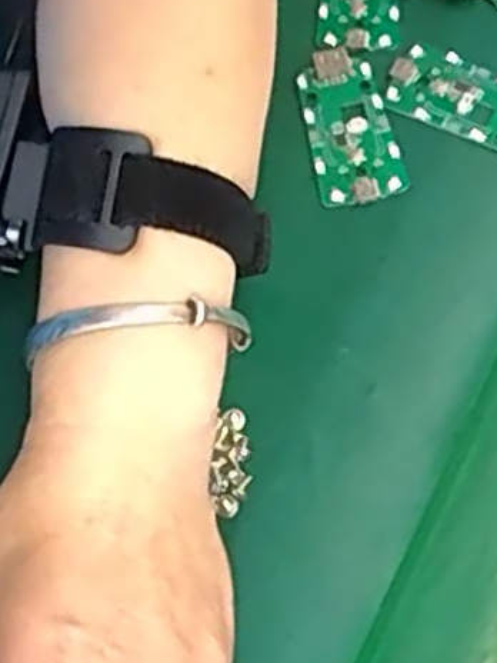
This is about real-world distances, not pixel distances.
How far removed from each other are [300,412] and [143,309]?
0.084 meters

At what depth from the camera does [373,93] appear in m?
0.363

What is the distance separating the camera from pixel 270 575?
315mm

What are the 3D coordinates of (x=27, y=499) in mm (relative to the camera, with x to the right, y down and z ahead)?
(-58, 43, 256)

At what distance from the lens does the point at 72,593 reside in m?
0.241

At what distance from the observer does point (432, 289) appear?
1.112ft

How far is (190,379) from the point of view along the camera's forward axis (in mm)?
271

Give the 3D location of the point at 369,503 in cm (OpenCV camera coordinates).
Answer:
(3.9, 5.6, 32.3)

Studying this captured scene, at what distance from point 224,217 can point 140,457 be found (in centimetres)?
7.3

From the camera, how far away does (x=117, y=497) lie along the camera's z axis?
256mm

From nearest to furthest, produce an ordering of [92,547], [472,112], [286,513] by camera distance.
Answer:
[92,547] < [286,513] < [472,112]

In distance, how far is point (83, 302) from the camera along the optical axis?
0.878ft

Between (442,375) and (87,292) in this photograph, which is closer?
(87,292)

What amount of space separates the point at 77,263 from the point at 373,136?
14.1 centimetres

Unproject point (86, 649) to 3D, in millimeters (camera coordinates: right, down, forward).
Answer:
(-38, 74, 236)

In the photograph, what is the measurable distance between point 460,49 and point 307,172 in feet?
0.260

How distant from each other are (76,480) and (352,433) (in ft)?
0.350

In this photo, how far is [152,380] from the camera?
26.4cm

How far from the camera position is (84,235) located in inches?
10.62

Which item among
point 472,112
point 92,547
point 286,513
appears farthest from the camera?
point 472,112

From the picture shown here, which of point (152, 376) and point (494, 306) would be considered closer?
point (152, 376)

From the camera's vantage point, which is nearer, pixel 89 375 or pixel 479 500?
pixel 89 375

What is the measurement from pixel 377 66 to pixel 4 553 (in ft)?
0.742
